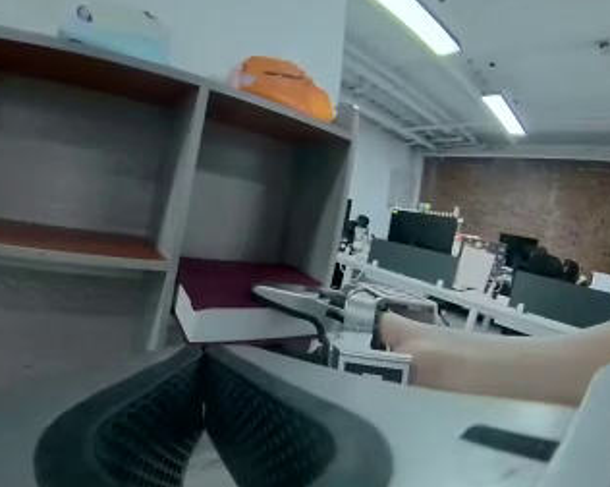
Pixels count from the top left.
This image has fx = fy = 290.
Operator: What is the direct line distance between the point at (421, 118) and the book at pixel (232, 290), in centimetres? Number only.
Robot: 512.1
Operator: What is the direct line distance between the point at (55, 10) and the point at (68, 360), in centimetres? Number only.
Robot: 55.1
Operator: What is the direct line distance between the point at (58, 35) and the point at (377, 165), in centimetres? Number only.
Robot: 505.1
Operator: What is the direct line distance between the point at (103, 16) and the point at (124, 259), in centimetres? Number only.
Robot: 28.4
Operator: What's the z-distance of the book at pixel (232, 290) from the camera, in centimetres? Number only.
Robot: 34.6
